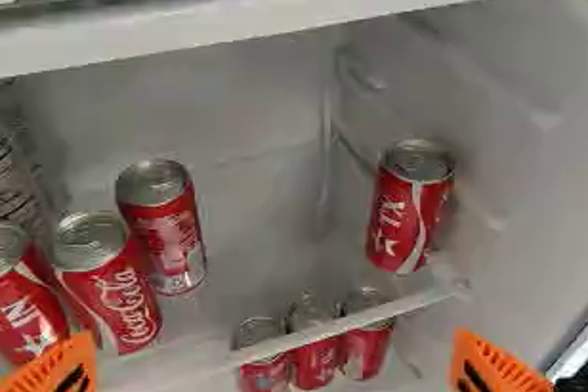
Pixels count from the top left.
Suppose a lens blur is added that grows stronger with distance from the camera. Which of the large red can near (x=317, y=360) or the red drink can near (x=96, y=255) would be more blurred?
the large red can
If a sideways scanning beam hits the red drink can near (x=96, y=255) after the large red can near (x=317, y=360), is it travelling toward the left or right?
left
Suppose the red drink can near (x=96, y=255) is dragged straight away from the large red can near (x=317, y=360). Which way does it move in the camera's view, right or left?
left
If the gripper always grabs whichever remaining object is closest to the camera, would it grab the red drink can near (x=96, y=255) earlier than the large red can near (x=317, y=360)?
yes
